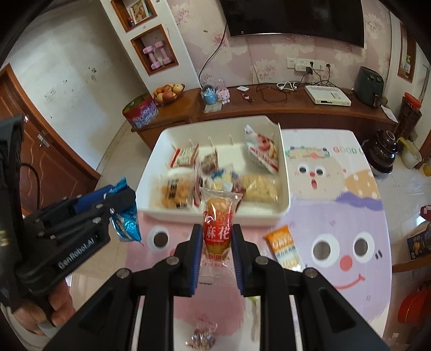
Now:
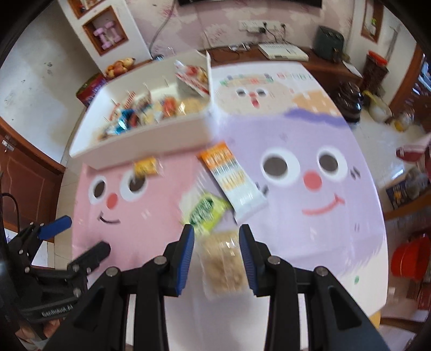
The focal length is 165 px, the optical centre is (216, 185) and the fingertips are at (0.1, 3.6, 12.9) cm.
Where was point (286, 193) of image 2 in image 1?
[325, 272]
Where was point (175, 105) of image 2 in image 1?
[246, 182]
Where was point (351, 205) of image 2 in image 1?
[369, 281]
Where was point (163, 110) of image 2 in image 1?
[234, 184]
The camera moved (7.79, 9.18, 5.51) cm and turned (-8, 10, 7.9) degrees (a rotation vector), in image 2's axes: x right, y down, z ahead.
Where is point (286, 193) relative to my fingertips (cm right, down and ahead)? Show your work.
Match in image 1: (325, 272)
Lens distortion: too large to triangulate
Estimated depth ≈ 23.0 cm
Right of the camera ≈ 10.5 cm
Down from the camera ≈ 1.2 cm
Offset = (right, down, depth) - fingertips = (10.5, 1.2, 23.0) - (0.1, 3.6, 12.9) = (10.4, -2.4, 10.1) cm
Is that point where the fingertips would close? no
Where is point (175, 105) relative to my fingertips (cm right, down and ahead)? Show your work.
Match in image 1: (246, 182)
Lens distortion: too large to triangulate
Estimated depth ≈ 28.0 cm
Right of the camera ≈ -7.7 cm
Down from the camera ≈ -15.2 cm
Offset = (right, down, depth) - fingertips = (-7.7, -15.2, 28.0) - (0.1, 3.6, 12.9) = (-7.8, -18.8, 15.1) cm
Is that point where the fingertips would close? no
